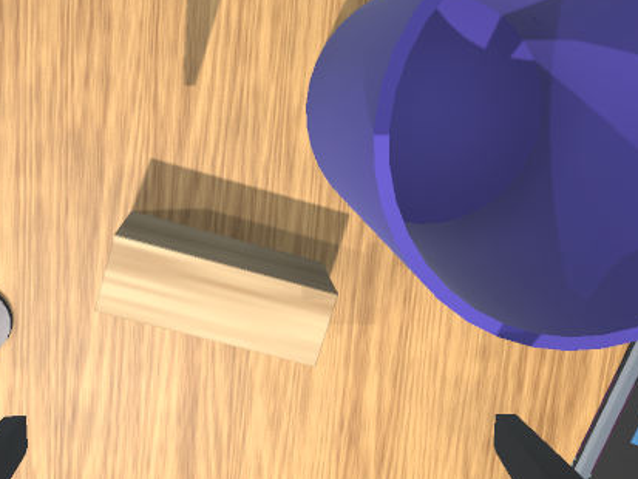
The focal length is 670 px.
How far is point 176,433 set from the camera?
26.0 centimetres

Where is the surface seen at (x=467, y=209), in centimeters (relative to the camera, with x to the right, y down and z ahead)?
(5.4, -1.1, 25.0)

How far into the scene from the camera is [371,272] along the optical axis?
0.255 metres

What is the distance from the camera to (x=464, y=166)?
0.246 meters

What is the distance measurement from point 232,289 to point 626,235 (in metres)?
0.112

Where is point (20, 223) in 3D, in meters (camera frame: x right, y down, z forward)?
(-0.107, -0.006, 0.233)

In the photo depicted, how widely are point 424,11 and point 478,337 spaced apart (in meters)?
0.170

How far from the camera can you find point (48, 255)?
0.778 feet

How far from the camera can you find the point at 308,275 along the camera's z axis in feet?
0.741

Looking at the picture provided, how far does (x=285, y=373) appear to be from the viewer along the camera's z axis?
0.854 feet

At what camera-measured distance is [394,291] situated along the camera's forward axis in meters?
0.258

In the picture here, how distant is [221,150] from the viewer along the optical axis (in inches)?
9.32
